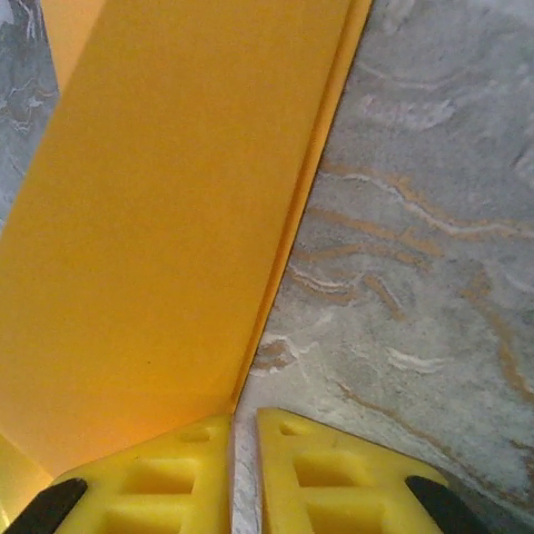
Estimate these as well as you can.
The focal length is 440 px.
the orange-yellow paper at (219, 155) depth (from camera): 6.8 cm
finger alignment to the orange-yellow paper at (219, 155): left by 0.4 cm, up by 5.9 cm
